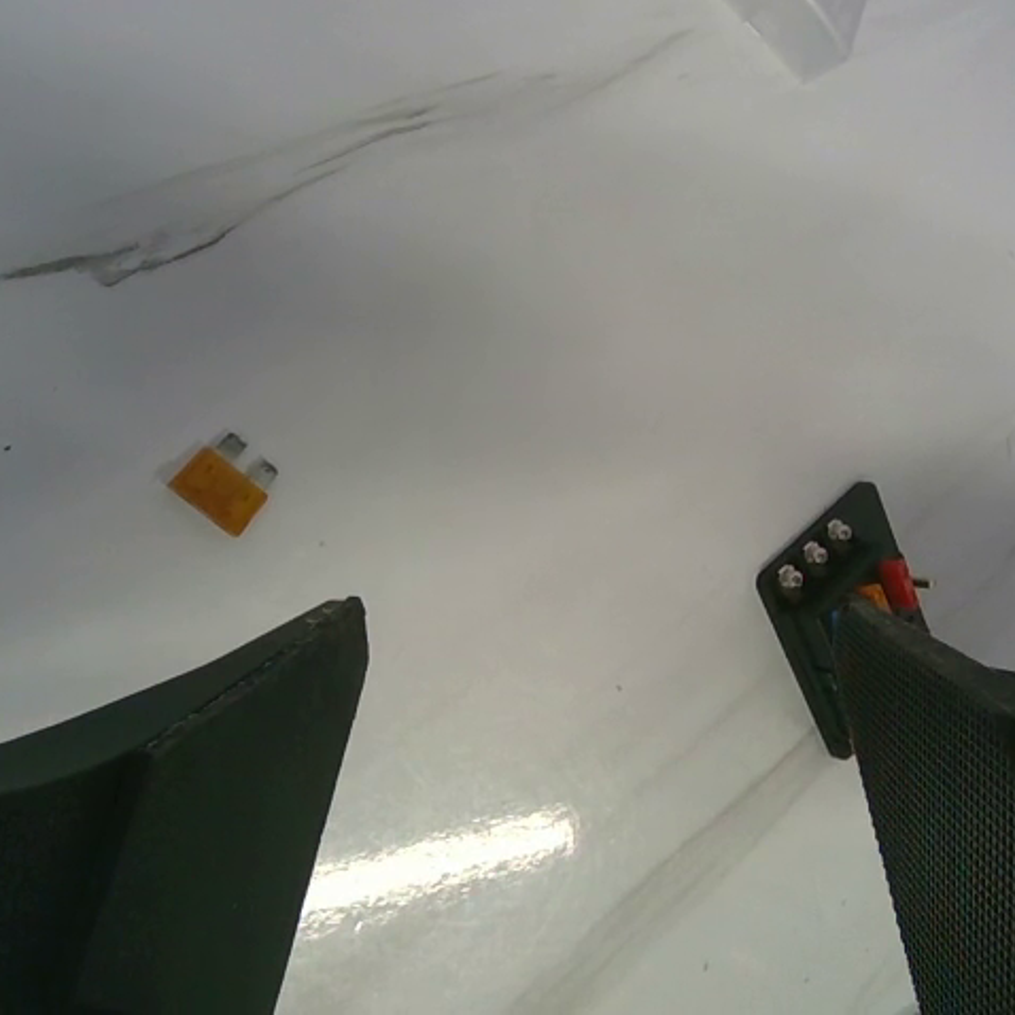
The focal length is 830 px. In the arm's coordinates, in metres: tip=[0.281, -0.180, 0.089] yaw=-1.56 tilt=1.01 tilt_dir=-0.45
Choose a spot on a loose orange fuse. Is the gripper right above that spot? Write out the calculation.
Loose orange fuse: pixel (219, 485)
Going straight down, the gripper lands at: (390, 573)
Gap right in the image ≈ -0.042 m
Gap up in the image ≈ 0.022 m
Image right, in the arm's axes = (cos(yaw), sin(yaw)) = (cos(-1.56), sin(-1.56)) = (0.011, -1.000)
Image up, in the arm's axes = (-sin(yaw), cos(yaw)) = (1.000, 0.011)
Move = gap right · image right + gap up · image up = -0.042 · (0.011, -1.000) + 0.022 · (1.000, 0.011) = (0.022, 0.042) m
New position = tip + move = (0.281, -0.180) + (0.022, 0.042) = (0.303, -0.138) m
Distance to move = √(0.022² + 0.042²) = 0.047 m
Lined up (within 0.02 m)? 0.047 ≥ 0.02, so no
